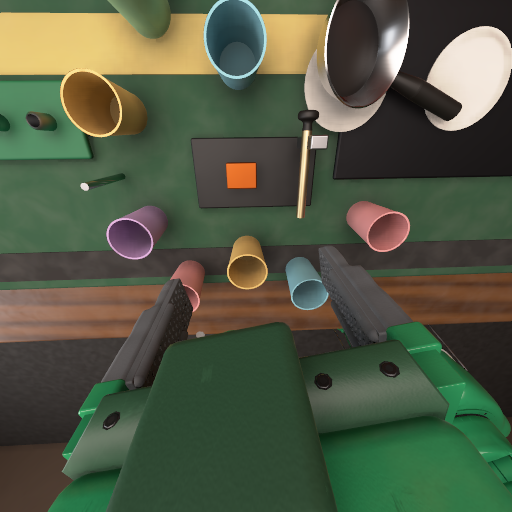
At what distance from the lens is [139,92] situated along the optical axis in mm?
296

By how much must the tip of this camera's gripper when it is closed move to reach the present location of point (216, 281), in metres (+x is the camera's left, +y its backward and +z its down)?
(0.073, -0.275, 0.032)

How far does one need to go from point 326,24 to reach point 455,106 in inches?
7.86

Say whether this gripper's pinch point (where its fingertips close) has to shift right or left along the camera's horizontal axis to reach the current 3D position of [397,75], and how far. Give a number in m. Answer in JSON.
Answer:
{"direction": "right", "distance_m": 0.173}

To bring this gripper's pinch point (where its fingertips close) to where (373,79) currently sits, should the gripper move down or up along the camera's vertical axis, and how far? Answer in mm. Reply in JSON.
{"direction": "up", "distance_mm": 238}

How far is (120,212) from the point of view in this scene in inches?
14.36

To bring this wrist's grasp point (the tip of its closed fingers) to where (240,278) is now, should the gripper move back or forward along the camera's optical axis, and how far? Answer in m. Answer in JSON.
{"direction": "forward", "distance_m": 0.200}

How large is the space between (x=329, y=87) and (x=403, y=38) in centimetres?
10.2

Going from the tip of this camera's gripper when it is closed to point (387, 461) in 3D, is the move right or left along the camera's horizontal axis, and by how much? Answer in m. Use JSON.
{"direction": "right", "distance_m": 0.028}

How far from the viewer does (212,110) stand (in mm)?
308

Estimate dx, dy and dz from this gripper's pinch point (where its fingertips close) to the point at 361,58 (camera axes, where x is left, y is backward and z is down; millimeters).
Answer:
(-129, -114, -254)

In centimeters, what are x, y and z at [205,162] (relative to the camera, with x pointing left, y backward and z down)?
(7.3, -32.8, -13.6)

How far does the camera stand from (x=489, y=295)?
1.631ft

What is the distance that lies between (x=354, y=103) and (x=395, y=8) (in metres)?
0.092

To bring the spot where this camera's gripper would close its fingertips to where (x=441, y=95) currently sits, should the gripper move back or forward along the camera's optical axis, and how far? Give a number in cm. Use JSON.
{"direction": "forward", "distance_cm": 12.4}

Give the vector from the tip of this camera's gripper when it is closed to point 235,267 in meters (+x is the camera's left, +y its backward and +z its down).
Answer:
(0.031, -0.215, 0.002)

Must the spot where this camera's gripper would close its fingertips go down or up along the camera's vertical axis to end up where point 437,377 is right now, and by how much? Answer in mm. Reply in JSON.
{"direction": "down", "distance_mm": 19}

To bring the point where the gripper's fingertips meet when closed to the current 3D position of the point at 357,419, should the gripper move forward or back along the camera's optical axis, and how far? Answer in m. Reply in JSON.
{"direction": "back", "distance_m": 0.105}

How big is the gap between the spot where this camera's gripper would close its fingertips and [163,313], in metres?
0.061

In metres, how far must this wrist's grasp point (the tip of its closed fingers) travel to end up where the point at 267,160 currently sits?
0.234
